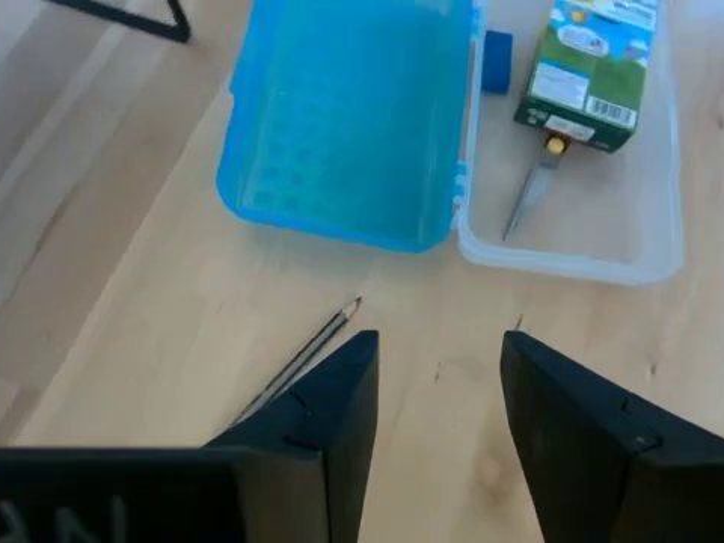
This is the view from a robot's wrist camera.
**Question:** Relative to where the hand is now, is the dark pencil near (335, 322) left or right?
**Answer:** Easy: left.

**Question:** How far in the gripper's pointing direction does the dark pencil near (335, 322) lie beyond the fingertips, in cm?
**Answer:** About 16.5 centimeters.

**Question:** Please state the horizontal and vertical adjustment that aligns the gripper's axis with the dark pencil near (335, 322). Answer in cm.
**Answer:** Go 4.6 centimeters left and 6.8 centimeters down.

